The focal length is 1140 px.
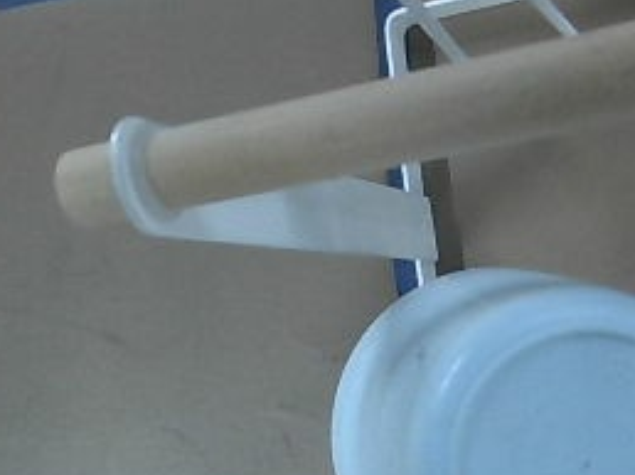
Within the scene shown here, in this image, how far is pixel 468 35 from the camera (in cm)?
34.8

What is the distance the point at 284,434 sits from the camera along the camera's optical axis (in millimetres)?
366

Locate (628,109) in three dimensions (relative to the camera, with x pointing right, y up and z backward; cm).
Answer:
(4.4, 1.8, -16.0)

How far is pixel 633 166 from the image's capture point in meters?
0.328

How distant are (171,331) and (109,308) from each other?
0.99 inches

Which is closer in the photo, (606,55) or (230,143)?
(606,55)

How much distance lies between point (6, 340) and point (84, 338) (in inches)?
1.30

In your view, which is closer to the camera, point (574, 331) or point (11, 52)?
point (574, 331)

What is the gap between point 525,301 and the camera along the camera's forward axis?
0.185 m

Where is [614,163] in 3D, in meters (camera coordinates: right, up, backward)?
(0.087, 0.022, -0.330)

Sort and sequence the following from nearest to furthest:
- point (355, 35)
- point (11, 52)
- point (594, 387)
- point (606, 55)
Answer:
point (606, 55) → point (594, 387) → point (355, 35) → point (11, 52)

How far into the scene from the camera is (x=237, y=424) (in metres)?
0.373

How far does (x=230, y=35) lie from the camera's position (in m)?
0.382

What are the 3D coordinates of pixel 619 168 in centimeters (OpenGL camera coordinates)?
(8.8, 2.0, -33.0)

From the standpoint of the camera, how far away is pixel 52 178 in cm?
40.6

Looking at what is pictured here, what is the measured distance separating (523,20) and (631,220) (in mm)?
68

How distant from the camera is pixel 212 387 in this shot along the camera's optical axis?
377mm

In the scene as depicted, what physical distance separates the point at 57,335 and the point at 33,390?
2.2cm

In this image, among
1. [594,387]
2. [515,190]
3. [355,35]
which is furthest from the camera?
[355,35]

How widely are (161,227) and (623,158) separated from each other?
18.0 centimetres

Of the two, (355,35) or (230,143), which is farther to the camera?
(355,35)

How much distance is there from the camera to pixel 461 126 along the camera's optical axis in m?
0.168

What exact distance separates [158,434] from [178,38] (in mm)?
134
